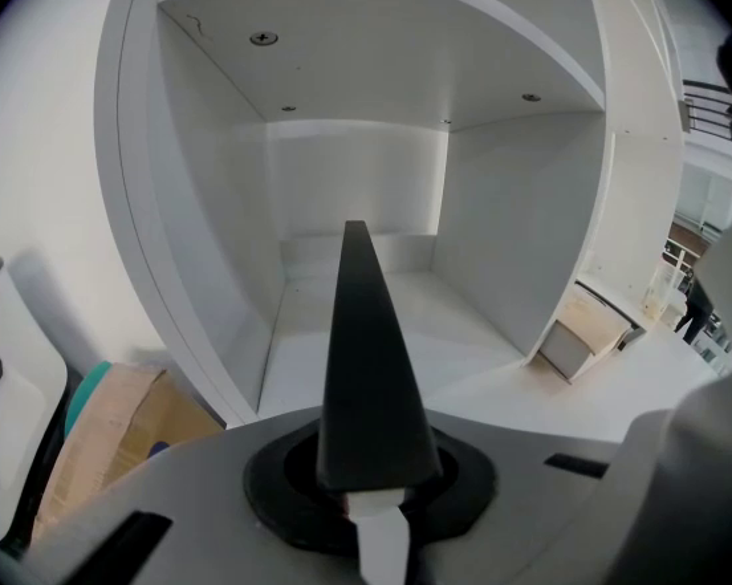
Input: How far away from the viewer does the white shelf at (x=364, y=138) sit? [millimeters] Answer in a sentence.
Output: The camera's distance to the white shelf at (x=364, y=138) comes out to 257 mm.
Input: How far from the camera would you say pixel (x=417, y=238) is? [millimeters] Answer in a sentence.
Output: From where the picture was taken, pixel (x=417, y=238) is about 329 mm away.
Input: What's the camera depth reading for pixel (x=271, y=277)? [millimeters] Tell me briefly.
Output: The distance from the camera to pixel (x=271, y=277) is 225 mm.
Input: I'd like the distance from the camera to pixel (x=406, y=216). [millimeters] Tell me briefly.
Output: Pixel (x=406, y=216) sits 324 mm from the camera.
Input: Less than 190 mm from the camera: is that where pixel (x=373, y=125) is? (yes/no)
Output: No
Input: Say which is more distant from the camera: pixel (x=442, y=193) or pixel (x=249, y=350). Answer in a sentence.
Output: In this photo, of pixel (x=442, y=193) and pixel (x=249, y=350), the more distant one is pixel (x=442, y=193).
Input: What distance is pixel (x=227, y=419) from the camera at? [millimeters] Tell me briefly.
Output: The image puts pixel (x=227, y=419) at a depth of 118 mm.
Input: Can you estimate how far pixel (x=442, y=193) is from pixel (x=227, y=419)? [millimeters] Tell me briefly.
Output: Straight-line distance, pixel (x=227, y=419) to pixel (x=442, y=193): 407 mm.
